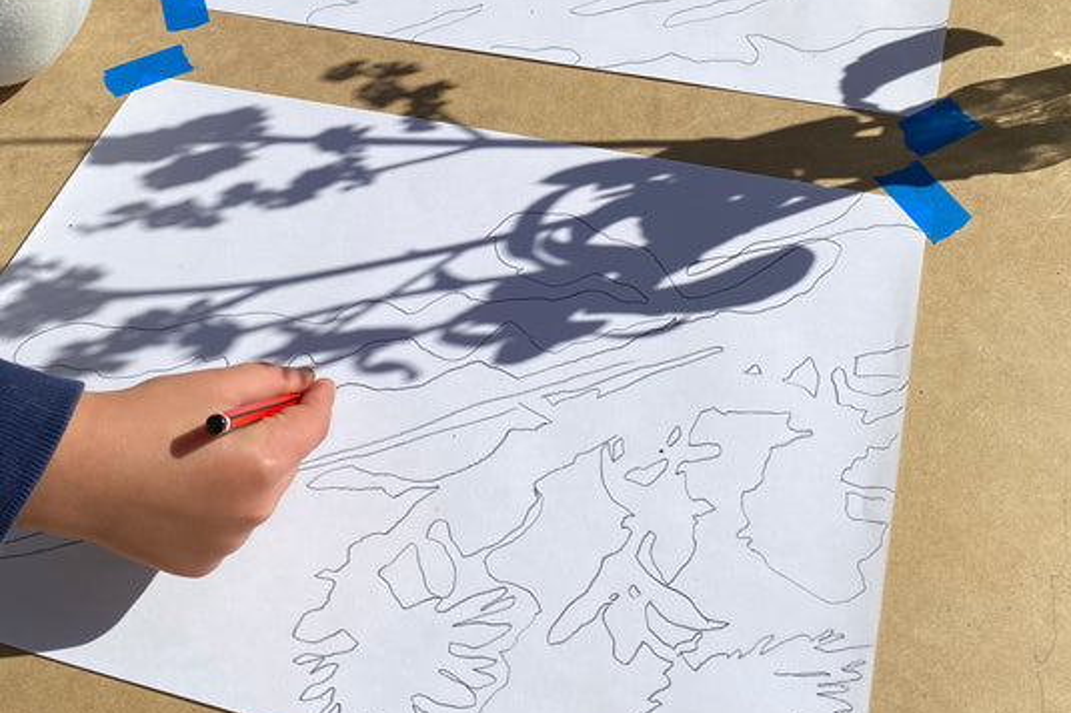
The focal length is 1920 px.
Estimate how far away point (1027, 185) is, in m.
1.034
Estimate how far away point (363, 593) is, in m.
0.941
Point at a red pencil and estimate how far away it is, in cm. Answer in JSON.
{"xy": [251, 413], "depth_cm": 95.1}
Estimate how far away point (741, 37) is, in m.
1.094
